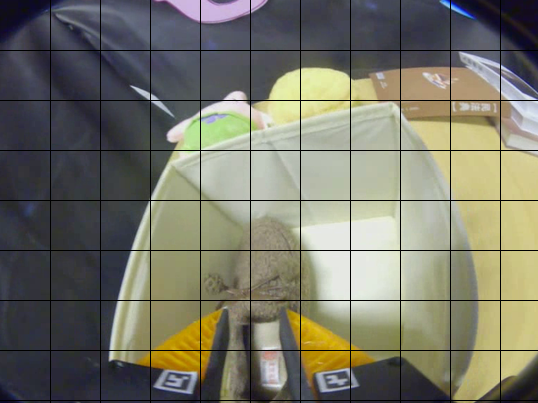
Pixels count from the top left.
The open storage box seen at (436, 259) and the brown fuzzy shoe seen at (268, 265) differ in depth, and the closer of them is the open storage box.
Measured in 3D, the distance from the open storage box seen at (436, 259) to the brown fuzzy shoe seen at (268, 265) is 0.154 meters.
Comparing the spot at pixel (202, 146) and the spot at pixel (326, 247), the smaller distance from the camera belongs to the spot at pixel (326, 247).
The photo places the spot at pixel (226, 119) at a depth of 0.381 meters.
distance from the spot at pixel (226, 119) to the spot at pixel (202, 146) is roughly 0.068 meters
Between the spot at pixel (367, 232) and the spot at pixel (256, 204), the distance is 0.131 meters.
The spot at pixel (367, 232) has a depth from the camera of 0.244 meters.
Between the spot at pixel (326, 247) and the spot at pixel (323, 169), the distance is 0.115 meters.
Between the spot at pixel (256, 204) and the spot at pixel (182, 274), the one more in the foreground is the spot at pixel (182, 274).
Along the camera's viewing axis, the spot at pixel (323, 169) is 0.192 meters out.
